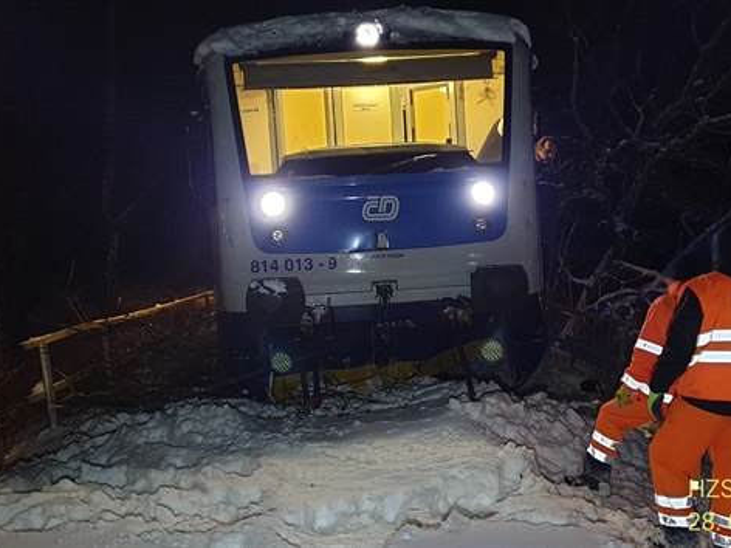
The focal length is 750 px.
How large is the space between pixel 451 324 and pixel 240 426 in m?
1.90

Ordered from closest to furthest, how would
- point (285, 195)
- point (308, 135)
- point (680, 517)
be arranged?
1. point (680, 517)
2. point (285, 195)
3. point (308, 135)

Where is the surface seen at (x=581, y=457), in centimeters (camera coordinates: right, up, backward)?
(143, -122, -491)

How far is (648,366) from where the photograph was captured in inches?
158

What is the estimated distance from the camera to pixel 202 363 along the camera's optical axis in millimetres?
11194

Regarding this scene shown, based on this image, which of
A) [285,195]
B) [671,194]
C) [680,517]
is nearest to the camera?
[680,517]

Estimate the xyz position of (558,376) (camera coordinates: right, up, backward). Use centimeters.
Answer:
(231, -123, -886)

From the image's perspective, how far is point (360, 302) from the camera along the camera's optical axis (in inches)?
244

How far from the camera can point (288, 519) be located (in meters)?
3.94

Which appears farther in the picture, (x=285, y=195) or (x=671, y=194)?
(x=671, y=194)

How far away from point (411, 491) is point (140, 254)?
24.7m

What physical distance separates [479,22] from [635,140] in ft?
38.1

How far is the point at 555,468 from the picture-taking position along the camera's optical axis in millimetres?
4713

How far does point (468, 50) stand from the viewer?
6097 millimetres

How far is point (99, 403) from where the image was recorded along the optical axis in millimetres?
8018

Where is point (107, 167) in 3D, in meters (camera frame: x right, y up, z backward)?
(-6.77, 2.79, -20.10)

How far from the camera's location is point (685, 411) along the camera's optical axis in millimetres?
3726

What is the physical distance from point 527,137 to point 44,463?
14.9 ft

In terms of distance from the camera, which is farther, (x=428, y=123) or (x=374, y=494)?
(x=428, y=123)

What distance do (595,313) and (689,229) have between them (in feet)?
31.8

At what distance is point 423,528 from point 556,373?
564 centimetres

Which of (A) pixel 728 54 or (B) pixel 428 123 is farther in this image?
(A) pixel 728 54

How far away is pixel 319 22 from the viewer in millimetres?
6062
